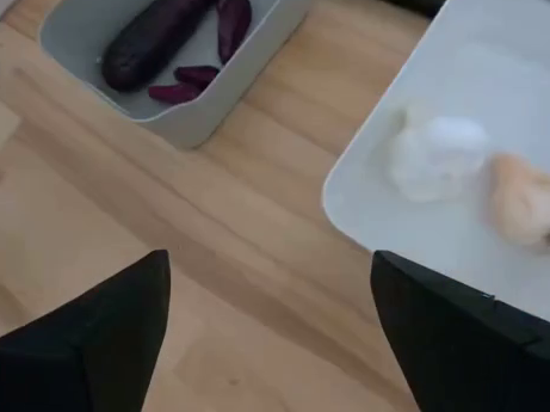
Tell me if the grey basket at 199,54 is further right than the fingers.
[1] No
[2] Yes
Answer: 1
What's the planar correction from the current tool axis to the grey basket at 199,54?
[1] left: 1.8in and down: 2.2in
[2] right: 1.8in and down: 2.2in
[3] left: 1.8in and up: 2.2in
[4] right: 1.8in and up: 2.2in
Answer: 3
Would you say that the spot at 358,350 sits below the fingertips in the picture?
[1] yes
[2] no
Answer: 1
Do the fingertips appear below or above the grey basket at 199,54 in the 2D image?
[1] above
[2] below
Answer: 2
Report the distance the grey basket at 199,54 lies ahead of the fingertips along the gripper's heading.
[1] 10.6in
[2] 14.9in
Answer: 1
